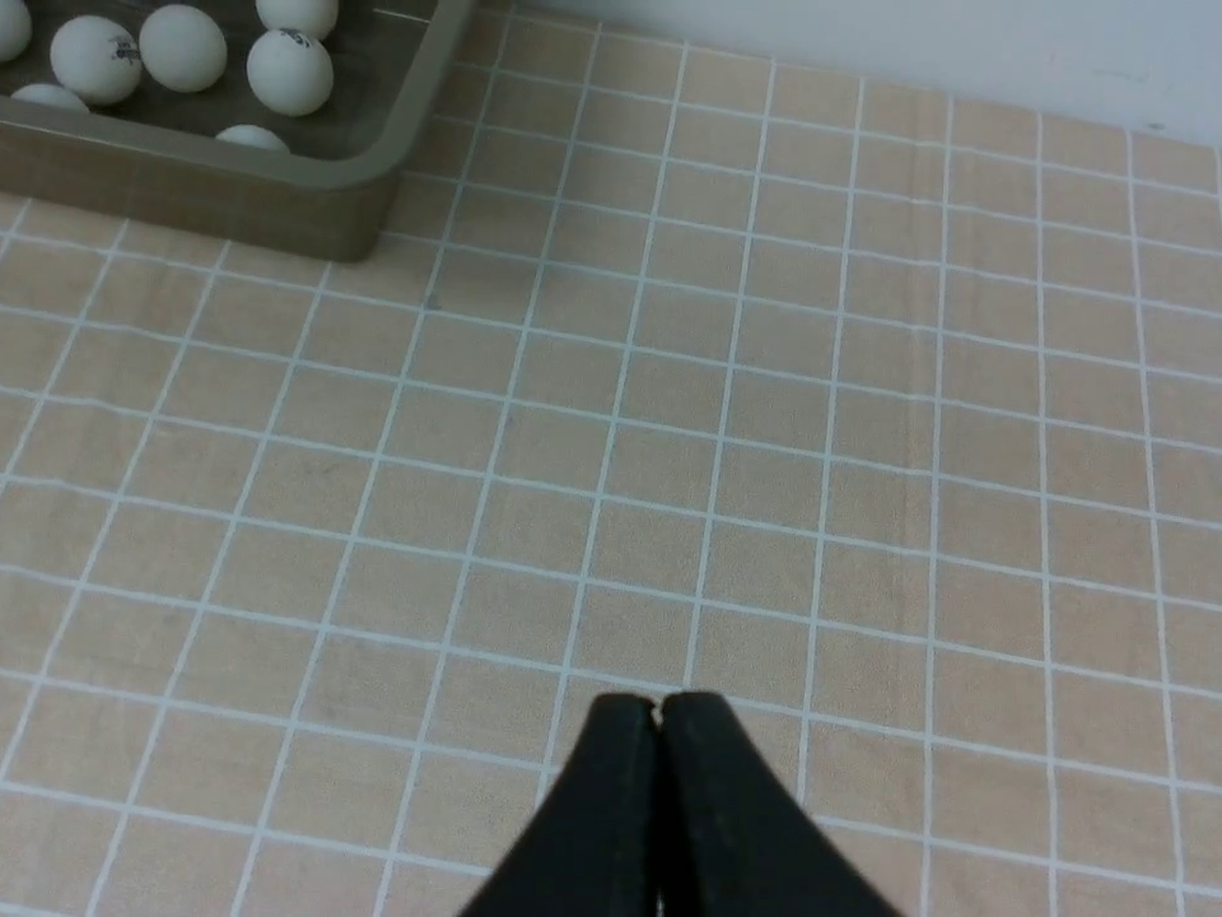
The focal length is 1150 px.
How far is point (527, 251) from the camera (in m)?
0.551
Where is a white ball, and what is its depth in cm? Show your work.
Pixel: (292, 68)
Edges: (247, 73), (332, 73)
Size in pixels = 332 - 247 = 85 px
Real size: about 3.9 cm
Depth = focal length * real size / size in pixels = 1150 * 3.9 / 85 = 52.8 cm
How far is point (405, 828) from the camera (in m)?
0.420
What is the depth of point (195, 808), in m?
0.418
